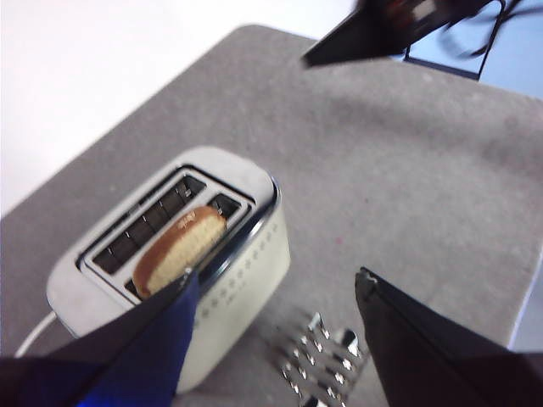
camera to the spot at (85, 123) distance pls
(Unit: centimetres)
Somewhere near 74.6 cm.
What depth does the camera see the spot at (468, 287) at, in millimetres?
Looks like 528 mm.
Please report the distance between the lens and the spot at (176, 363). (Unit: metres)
0.109 m from the camera.
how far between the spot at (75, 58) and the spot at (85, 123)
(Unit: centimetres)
Looks like 12.1 cm.
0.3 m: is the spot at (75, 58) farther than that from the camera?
yes
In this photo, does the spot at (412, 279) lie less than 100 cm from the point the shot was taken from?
yes
